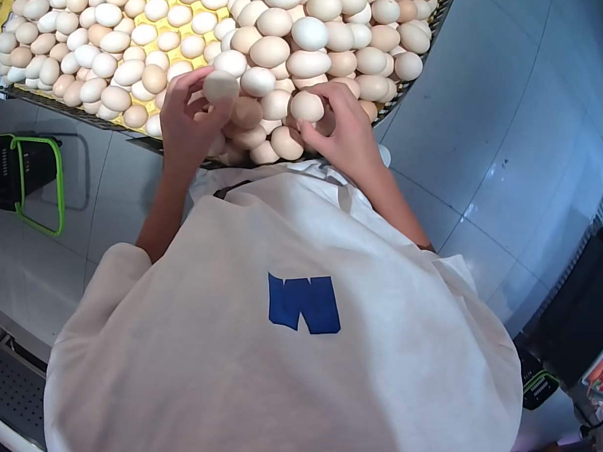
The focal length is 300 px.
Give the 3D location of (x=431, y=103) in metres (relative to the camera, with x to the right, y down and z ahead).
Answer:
(0.606, -0.569, 1.218)

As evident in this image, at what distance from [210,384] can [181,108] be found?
0.915 ft

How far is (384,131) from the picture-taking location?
127.8 cm

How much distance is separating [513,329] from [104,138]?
291.1 centimetres

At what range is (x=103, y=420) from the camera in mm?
124

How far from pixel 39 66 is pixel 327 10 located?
1.635ft

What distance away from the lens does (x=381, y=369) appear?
0.568ft

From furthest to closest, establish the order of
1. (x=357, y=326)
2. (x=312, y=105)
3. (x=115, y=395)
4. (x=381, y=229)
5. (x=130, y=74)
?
1. (x=130, y=74)
2. (x=312, y=105)
3. (x=381, y=229)
4. (x=357, y=326)
5. (x=115, y=395)

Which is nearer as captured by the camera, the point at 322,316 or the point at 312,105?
the point at 322,316

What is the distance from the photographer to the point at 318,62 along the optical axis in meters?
0.341

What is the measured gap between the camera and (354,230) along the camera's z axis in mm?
272

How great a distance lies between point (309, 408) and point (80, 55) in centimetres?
59.1

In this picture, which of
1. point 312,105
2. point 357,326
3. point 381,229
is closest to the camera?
point 357,326

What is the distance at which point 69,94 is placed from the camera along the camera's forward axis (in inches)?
14.77

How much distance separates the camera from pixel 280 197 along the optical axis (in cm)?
32.3

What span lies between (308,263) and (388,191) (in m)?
0.179

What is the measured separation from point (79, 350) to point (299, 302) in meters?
0.167

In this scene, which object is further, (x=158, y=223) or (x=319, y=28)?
(x=158, y=223)

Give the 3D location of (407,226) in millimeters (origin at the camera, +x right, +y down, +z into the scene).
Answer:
(137, -1, 374)

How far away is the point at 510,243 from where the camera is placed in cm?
150.7

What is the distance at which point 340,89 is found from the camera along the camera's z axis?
12.49 inches

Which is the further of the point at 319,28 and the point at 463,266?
the point at 463,266

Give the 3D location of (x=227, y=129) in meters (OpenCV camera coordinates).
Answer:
(-0.107, -0.145, 0.424)
